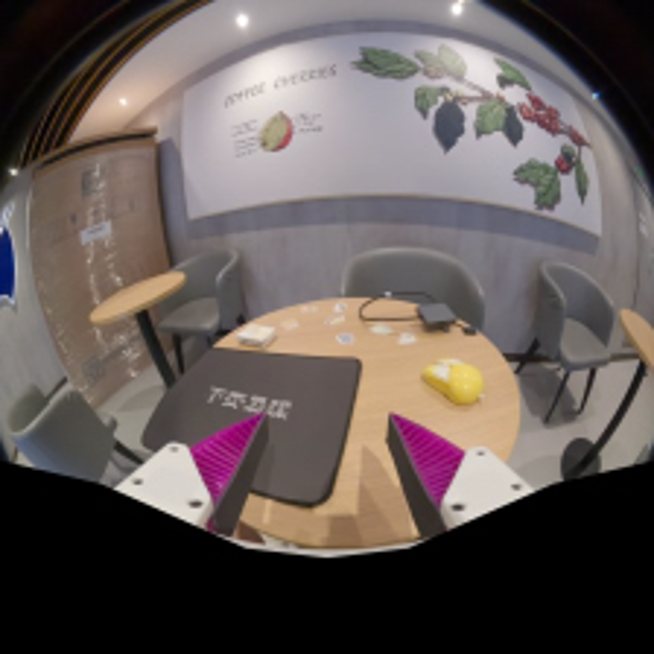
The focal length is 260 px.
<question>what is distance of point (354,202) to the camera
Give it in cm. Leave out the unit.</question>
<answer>131.6</answer>
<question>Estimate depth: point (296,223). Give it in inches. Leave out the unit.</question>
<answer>57.9</answer>
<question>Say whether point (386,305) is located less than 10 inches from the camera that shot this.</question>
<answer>Nope</answer>
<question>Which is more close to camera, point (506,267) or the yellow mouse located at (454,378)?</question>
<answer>yellow mouse located at (454,378)</answer>
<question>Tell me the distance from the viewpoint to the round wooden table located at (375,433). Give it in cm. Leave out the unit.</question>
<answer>28.6</answer>
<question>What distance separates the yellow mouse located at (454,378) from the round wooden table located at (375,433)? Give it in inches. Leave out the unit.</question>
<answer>5.1</answer>
